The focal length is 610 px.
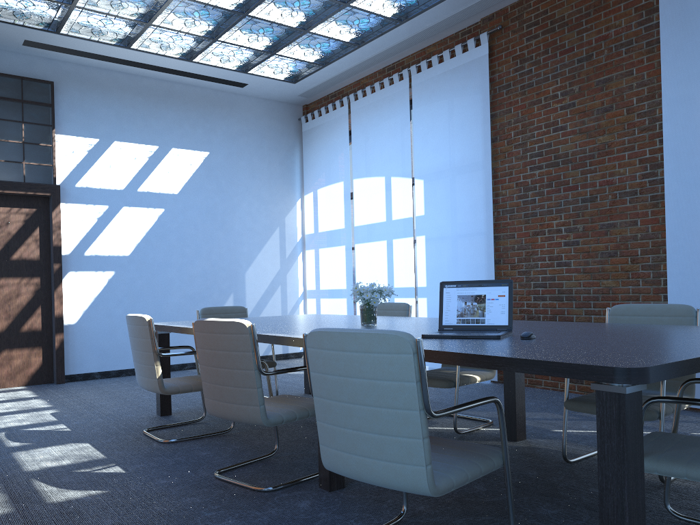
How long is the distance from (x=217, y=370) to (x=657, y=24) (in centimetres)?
464

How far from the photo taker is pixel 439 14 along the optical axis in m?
6.54

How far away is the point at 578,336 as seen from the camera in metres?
2.85

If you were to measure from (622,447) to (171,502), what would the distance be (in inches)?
87.1

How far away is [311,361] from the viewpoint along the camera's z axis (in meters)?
2.30

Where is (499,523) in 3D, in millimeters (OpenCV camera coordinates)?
(667, 1056, 2704)

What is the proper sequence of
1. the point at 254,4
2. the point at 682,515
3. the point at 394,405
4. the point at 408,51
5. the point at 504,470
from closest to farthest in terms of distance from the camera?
1. the point at 394,405
2. the point at 504,470
3. the point at 682,515
4. the point at 254,4
5. the point at 408,51

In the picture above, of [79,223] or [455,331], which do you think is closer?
[455,331]

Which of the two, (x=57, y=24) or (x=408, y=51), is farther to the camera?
(x=408, y=51)

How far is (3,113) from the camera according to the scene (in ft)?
23.3

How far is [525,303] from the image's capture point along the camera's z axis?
6267 mm

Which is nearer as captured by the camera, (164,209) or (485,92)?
(485,92)

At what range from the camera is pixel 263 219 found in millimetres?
9194

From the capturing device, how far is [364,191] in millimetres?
8288

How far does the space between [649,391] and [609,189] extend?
2.48m

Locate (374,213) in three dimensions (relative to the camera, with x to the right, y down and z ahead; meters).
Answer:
(0.33, -0.98, 8.11)

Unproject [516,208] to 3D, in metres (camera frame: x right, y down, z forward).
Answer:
(1.74, -0.81, 6.34)

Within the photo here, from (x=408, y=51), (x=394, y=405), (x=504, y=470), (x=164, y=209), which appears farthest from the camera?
(x=164, y=209)

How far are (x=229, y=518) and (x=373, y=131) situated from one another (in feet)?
20.3

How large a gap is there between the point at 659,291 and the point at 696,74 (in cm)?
176

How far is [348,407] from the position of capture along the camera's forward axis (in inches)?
85.7

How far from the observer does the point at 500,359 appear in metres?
2.15

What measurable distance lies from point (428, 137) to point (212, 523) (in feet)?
18.2
